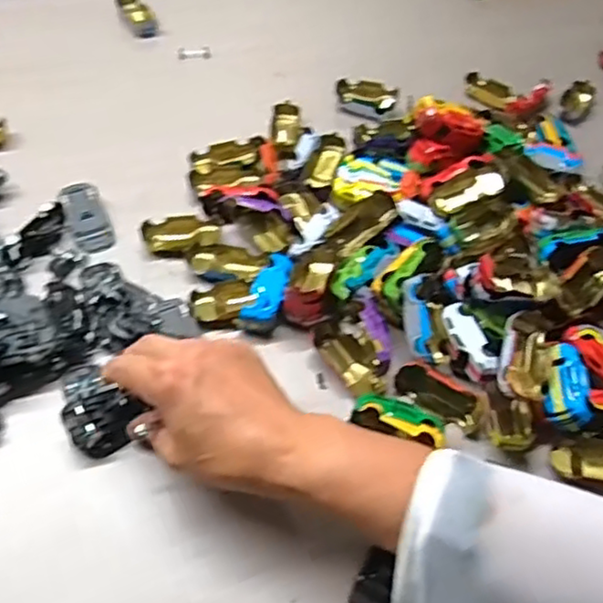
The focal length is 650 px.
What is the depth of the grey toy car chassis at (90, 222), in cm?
54.5
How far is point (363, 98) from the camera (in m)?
0.660
